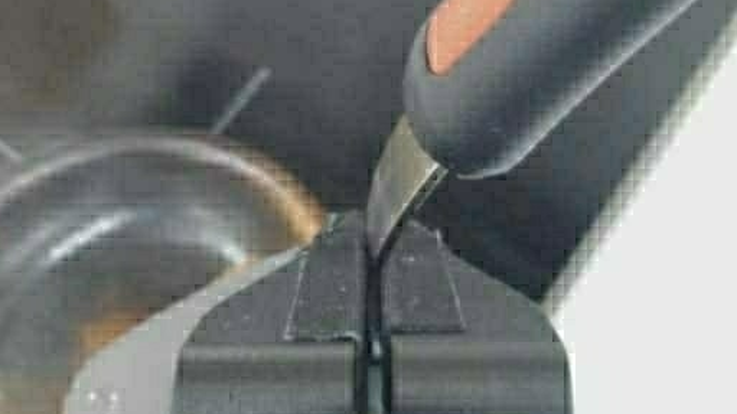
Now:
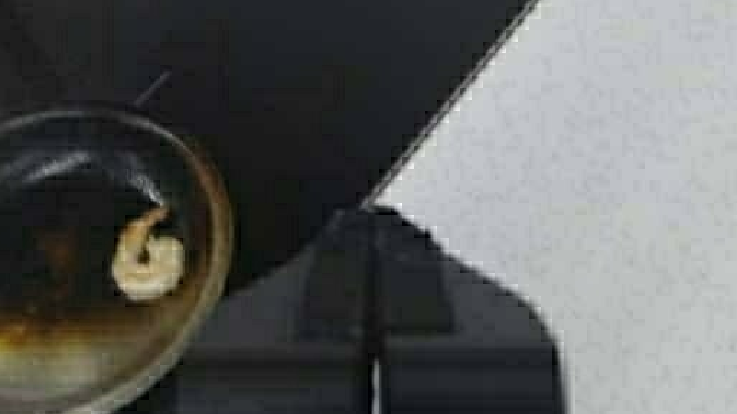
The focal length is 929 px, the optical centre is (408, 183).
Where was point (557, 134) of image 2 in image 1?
out of view
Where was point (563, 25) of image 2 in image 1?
out of view
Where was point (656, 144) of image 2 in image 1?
out of view
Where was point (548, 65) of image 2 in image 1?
out of view
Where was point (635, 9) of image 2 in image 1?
out of view
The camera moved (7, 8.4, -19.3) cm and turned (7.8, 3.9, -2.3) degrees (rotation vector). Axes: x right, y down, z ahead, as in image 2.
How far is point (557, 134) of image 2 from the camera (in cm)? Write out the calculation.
Match in image 1: out of view, so can't triangulate
Estimated depth ≈ 55.1 cm
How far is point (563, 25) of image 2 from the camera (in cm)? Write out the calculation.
Match in image 1: out of view, so can't triangulate
Estimated depth ≈ 59.5 cm
